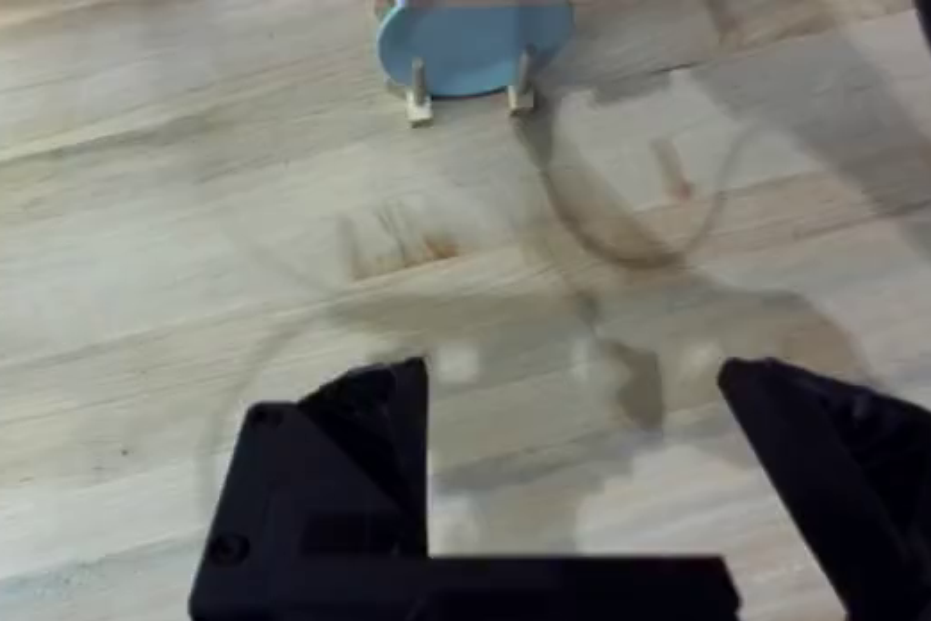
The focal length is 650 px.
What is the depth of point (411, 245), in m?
0.442
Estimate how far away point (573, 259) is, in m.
0.441
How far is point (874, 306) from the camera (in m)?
0.439
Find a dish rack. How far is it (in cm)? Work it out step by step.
Pixel: (469, 90)
Opposite edges: (380, 63), (544, 63)
Apparent size = 544 − 380 = 164 px
Physical size ≈ 10.4 cm
Depth = focal length × physical size ÷ apparent size = 650 × 10.4 ÷ 164 = 41.2 cm
